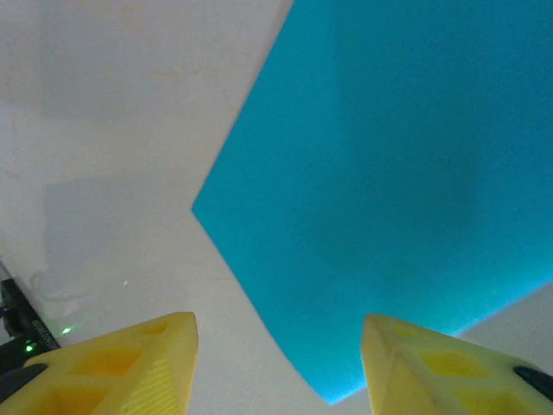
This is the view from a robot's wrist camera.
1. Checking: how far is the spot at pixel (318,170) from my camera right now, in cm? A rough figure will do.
11 cm.
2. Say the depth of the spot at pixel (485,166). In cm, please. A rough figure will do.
8 cm.
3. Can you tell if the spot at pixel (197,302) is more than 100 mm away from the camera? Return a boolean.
True
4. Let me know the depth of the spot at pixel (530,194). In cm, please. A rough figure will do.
8 cm.
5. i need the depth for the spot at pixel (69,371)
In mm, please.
62 mm.
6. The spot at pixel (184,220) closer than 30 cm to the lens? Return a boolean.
True
